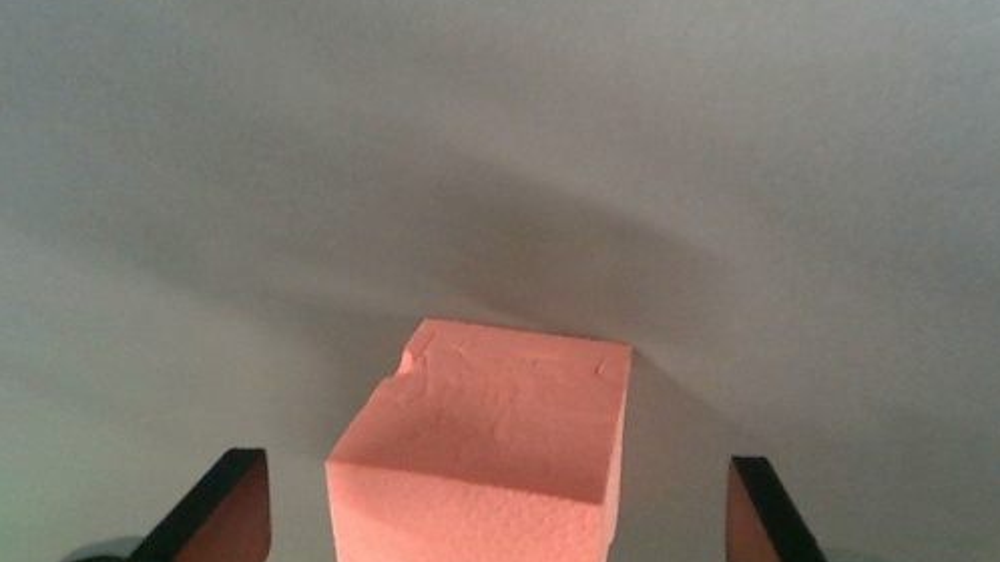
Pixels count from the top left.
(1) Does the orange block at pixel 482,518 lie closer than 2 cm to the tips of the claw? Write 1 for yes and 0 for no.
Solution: 1
